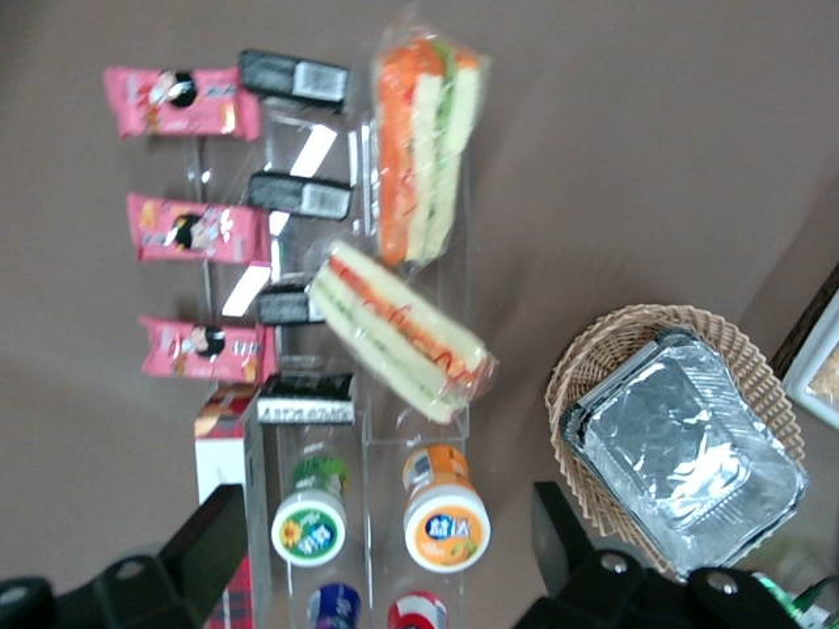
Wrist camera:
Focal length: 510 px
In a list sorted by increasing x-coordinate, would an object exactly at the image centre come after or before the wicker basket seen at (624, 330)?
Answer:
before
To grab the wicker basket seen at (624, 330), should the gripper move toward the left or right side of the image?
Answer:
right
